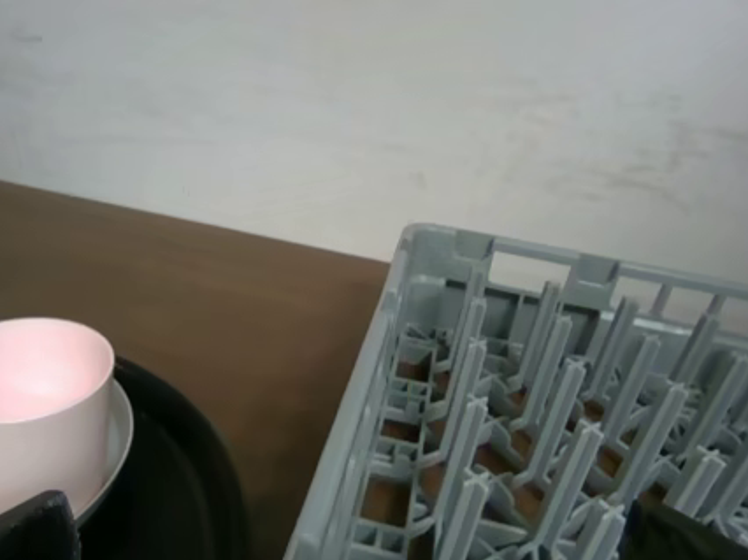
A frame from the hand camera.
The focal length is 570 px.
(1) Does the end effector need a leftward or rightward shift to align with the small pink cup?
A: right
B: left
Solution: B: left
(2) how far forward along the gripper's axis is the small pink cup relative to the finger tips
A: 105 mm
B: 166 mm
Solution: B: 166 mm
